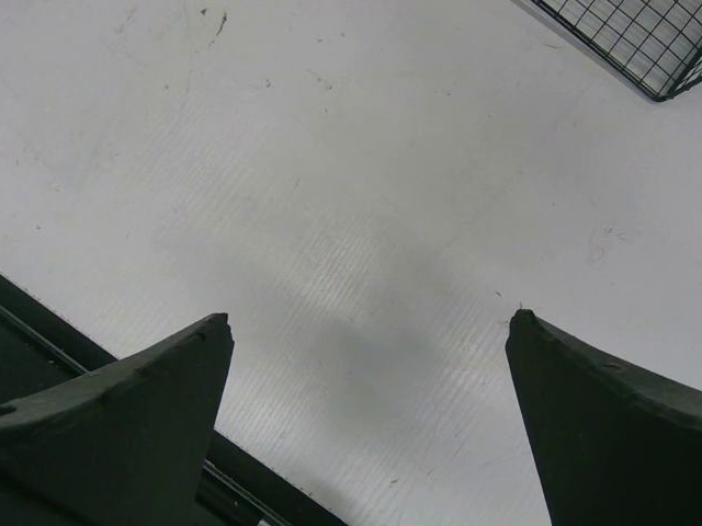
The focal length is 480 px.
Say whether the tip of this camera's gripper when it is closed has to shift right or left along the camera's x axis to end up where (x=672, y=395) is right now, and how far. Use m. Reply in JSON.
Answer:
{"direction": "right", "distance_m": 0.050}

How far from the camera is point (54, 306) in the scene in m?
0.33

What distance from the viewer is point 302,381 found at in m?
0.32

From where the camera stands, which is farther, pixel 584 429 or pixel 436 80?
pixel 436 80

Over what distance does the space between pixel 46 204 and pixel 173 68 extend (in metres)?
0.13

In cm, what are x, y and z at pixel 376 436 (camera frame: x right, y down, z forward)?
(1.7, 11.4, 30.9)

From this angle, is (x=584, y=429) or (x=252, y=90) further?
(x=252, y=90)

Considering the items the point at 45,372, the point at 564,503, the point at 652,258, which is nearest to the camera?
the point at 564,503

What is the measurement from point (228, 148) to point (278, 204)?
2.08 inches

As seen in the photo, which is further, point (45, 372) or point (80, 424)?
point (45, 372)

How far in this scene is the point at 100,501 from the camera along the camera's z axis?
0.08m

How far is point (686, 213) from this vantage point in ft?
1.00

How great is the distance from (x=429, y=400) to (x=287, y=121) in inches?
8.37

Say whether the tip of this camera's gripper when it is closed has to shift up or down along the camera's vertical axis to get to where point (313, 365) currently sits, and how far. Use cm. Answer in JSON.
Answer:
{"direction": "down", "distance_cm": 4.9}

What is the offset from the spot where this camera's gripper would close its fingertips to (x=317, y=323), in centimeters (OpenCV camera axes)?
(-2.8, 2.2, 16.9)

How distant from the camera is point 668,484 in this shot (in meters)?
0.07

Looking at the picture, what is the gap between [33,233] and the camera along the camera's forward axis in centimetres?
33.8

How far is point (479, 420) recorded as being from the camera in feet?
1.00

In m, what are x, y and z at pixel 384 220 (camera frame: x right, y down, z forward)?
(0.023, -0.028, 0.320)

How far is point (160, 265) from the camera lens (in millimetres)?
329

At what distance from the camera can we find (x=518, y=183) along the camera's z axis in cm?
31.5

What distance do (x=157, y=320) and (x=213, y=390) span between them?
8.45 inches

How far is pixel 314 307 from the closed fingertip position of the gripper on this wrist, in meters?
0.17

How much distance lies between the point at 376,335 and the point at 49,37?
31.6 cm

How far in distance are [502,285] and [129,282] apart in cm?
25.3

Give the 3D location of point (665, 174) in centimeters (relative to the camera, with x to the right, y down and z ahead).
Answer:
(21.2, -6.0, 30.9)

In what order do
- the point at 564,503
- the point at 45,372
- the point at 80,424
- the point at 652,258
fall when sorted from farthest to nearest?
the point at 45,372 > the point at 652,258 > the point at 564,503 > the point at 80,424
